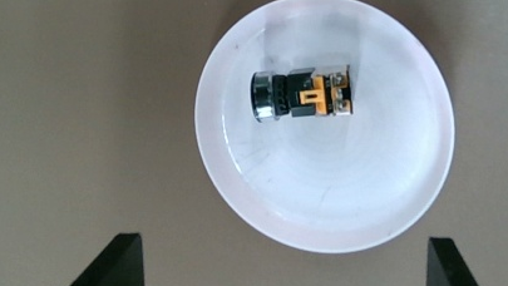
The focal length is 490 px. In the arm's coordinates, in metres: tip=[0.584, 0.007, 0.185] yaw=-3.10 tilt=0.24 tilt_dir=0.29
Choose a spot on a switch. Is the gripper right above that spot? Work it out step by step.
Switch: at (304, 97)
Going straight down, the gripper lands at: (365, 110)
Gap right in the image ~ -0.035 m
Gap up in the image ~ 0.016 m
Image right, in the arm's axes = (cos(yaw), sin(yaw)) = (cos(-3.10), sin(-3.10)) = (-0.999, -0.042)
Image up, in the arm's axes = (-sin(yaw), cos(yaw)) = (0.042, -0.999)
Move = gap right * image right + gap up * image up = -0.035 * (-0.999, -0.042) + 0.016 * (0.042, -0.999) = (0.036, -0.015) m
Goal = tip + move = (0.584, 0.007) + (0.036, -0.015) = (0.620, -0.008) m
Distance to move = sqrt(0.036**2 + (-0.015)**2) = 0.039 m
Lined up (within 0.02 m)? 0.039 >= 0.02, so no
